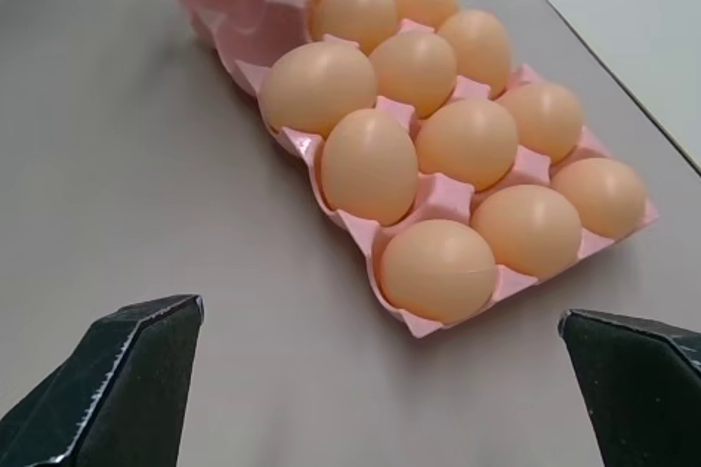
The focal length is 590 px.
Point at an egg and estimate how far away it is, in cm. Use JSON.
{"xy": [437, 266], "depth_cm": 20.3}
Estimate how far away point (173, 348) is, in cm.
8.7
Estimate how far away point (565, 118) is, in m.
0.254
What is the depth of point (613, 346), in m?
0.086
